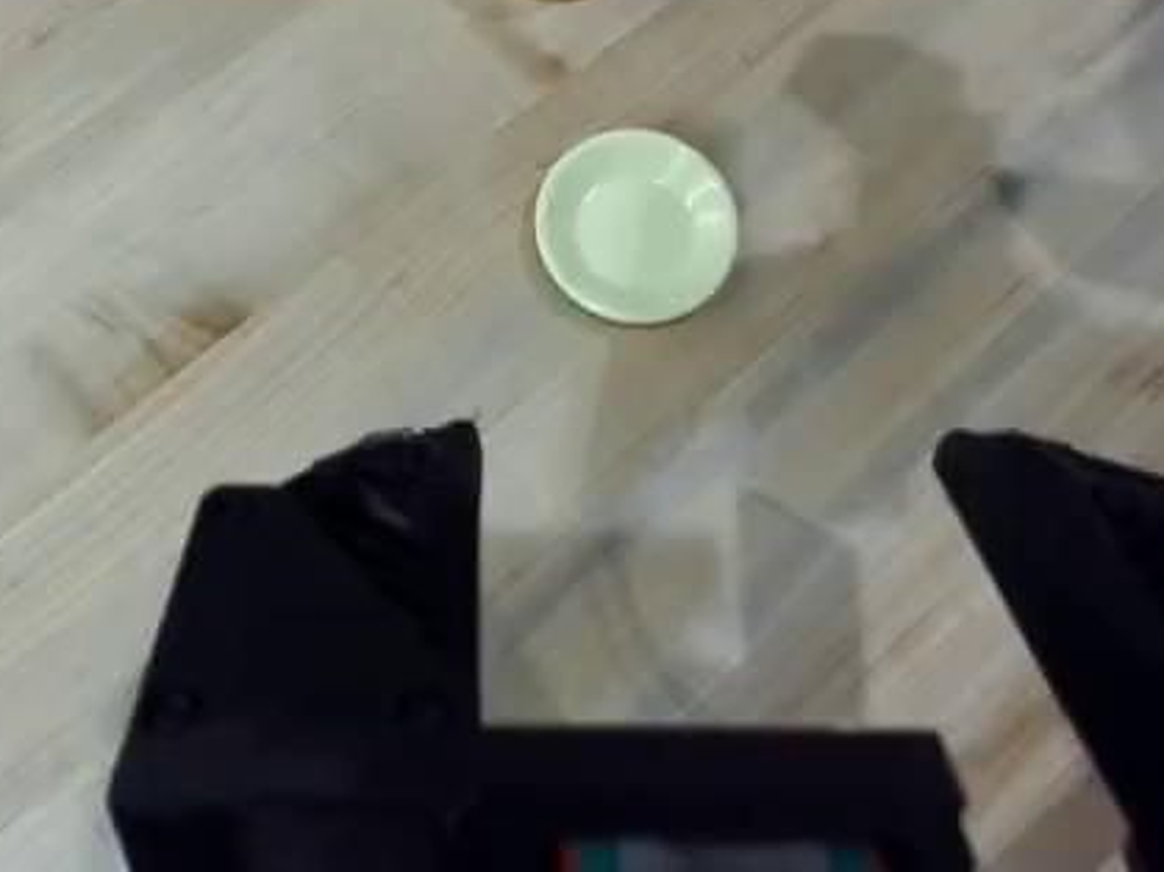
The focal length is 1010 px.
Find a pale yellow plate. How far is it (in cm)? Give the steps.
Location: (637, 209)
Edges: (537, 227), (737, 227)
Size in pixels = 737 - 537 = 200 px
Real size ~ 7.8 cm
Distance from the camera = focal length * real size / size in pixels = 1010 * 7.8 / 200 = 39.4 cm
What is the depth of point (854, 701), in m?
0.367
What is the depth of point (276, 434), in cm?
37.8
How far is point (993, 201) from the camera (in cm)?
41.3
